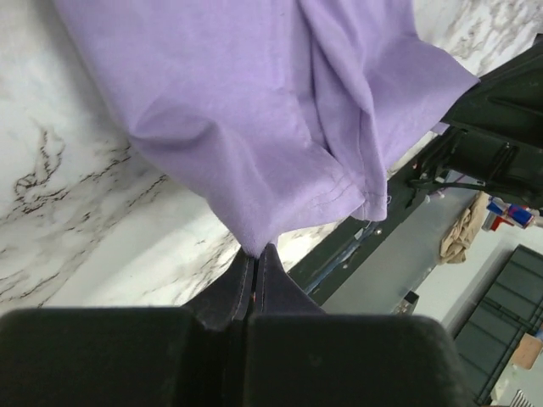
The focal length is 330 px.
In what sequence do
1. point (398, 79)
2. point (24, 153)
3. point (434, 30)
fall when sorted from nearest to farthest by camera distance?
point (24, 153), point (398, 79), point (434, 30)

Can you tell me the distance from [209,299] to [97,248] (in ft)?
0.352

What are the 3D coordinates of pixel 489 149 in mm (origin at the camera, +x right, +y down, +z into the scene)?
(285, -77, 435)

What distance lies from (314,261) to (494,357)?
2.291 meters

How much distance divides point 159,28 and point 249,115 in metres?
0.061

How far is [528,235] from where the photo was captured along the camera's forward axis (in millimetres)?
2505

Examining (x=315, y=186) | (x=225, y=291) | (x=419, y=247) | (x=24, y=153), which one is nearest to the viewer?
(x=225, y=291)

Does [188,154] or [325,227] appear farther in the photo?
[325,227]

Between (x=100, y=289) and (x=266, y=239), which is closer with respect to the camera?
(x=266, y=239)

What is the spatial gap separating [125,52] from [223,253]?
148mm

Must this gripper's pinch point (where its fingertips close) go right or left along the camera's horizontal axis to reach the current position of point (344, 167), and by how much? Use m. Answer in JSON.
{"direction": "right", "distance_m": 0.050}

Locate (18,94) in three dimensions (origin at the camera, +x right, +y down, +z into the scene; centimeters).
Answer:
(-8.8, -3.9, 11.3)

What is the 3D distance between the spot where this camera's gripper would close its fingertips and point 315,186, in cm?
4.6

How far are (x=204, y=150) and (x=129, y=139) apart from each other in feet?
0.103

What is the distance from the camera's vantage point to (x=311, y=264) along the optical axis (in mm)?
352

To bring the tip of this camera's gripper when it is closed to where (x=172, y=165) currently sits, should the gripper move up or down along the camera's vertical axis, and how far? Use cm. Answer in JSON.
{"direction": "up", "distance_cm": 3.7}

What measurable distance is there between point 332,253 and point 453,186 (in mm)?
236

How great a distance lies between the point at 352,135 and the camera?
0.211 metres

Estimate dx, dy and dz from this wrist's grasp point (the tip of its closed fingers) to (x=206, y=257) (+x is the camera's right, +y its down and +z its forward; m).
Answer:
(-0.039, 0.015, 0.077)

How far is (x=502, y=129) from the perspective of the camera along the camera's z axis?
0.764ft

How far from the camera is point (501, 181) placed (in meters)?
0.422

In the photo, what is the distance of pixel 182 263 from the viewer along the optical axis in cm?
21.2

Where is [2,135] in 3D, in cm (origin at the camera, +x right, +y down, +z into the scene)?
(-9.6, -2.5, 11.6)

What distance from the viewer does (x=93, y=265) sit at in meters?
0.167

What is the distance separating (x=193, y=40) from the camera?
0.457 feet

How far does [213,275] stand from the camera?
0.790 ft
